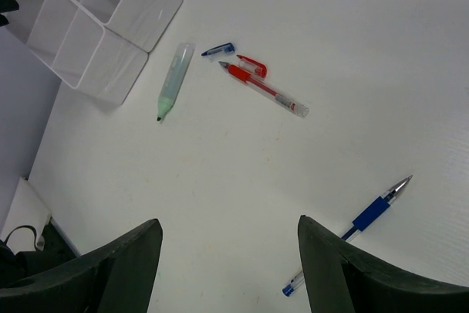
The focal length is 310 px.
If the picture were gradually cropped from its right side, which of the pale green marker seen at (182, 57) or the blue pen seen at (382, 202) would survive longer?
The pale green marker
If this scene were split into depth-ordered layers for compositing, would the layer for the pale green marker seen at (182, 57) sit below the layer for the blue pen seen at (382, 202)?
Yes
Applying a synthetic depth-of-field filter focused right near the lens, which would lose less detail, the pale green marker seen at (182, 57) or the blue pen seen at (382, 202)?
The blue pen
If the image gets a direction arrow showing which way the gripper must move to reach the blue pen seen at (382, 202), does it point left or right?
Right
